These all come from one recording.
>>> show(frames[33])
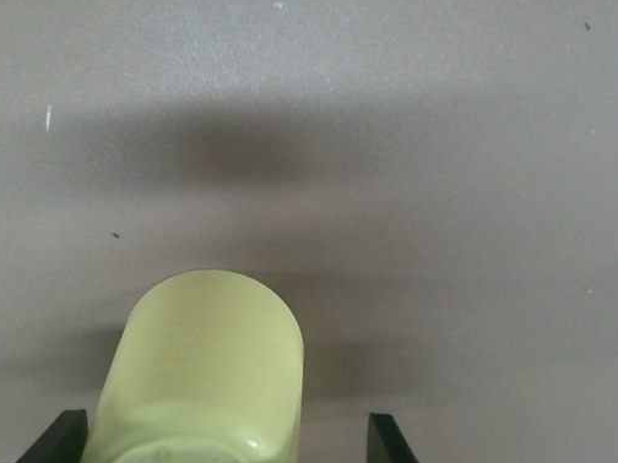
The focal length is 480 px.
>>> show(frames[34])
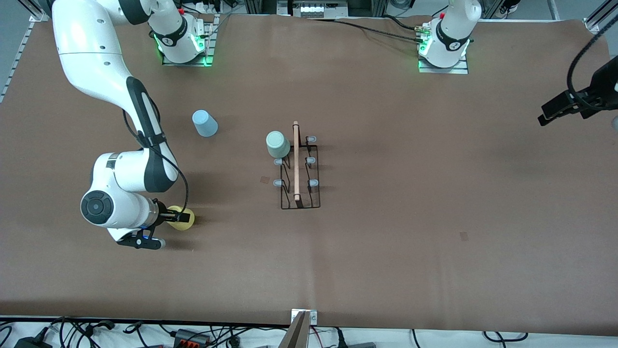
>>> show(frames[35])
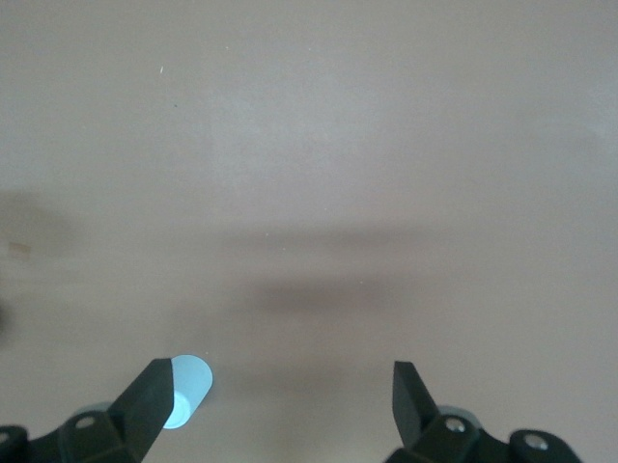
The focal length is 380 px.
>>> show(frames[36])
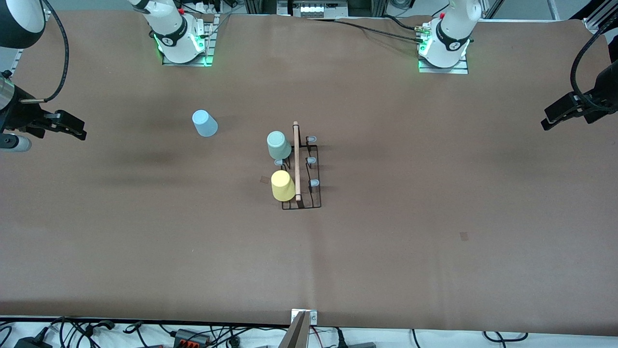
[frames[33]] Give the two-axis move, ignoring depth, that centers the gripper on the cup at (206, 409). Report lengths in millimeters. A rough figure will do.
left 4, then up 25

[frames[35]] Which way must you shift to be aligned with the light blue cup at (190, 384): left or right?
left

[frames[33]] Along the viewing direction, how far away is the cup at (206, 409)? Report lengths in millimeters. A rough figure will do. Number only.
120

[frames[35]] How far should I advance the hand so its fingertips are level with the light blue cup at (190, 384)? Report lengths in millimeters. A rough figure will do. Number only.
333

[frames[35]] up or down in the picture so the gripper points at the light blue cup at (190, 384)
down

